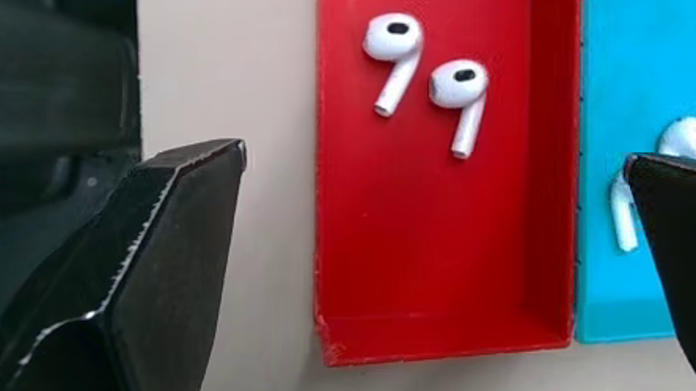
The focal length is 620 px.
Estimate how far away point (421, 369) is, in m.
0.202
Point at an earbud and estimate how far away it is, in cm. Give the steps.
Position in the image: (395, 36)
Edge pixels: (392, 13), (392, 113)
Apparent size = 113 − 13 = 100 px
Physical size ≈ 3.0 cm
Depth = focal length × physical size ÷ apparent size = 620 × 3.0 ÷ 100 = 18.6 cm
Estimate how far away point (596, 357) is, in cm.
21.4
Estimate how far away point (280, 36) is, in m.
0.191
